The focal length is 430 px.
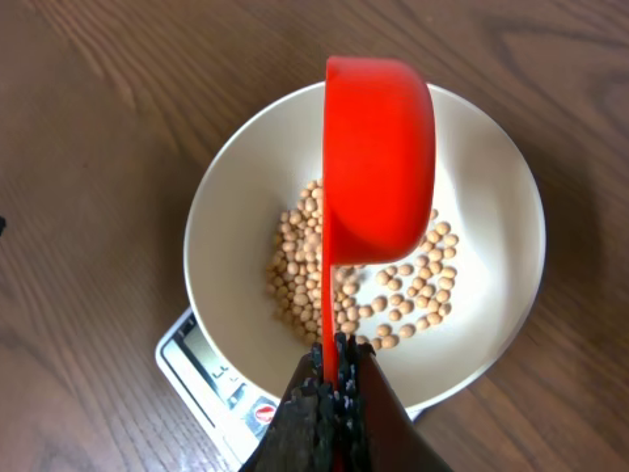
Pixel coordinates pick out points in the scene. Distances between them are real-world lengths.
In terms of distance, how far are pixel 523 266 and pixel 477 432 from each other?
0.389 ft

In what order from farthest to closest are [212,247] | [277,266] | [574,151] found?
[574,151] > [277,266] > [212,247]

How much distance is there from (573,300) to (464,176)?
0.110 metres

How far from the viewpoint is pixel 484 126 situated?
0.198 m

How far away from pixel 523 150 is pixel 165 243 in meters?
0.273

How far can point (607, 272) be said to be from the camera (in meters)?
0.256

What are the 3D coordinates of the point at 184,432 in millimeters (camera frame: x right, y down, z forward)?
(-87, 131, 285)

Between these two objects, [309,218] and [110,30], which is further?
[110,30]

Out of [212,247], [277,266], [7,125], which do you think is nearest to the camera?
[212,247]

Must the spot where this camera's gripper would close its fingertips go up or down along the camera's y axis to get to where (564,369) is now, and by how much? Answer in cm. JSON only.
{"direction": "down", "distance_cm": 4.4}

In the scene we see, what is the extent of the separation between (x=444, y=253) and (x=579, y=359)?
10.3 cm

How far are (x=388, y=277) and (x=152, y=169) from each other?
22.7 centimetres

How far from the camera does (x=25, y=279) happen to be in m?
0.355

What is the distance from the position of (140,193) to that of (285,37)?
0.185m

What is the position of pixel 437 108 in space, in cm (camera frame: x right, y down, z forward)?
(6.2, -6.5, 21.3)

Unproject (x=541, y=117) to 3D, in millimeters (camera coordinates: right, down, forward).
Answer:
(163, -85, 298)

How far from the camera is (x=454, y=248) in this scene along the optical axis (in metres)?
0.244

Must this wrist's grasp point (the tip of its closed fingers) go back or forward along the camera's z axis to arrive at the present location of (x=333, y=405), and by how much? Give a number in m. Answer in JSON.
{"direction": "back", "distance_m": 0.021}

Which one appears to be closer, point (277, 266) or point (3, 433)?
point (277, 266)

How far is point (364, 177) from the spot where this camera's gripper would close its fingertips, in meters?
0.049

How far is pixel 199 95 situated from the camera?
0.376 m

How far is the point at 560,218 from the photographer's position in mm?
273

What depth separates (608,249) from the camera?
0.260m

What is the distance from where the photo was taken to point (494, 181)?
0.670ft

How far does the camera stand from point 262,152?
0.794 feet

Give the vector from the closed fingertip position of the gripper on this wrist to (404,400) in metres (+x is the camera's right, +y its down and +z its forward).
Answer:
(0.035, 0.034, 0.081)

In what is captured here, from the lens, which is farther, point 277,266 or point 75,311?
point 75,311
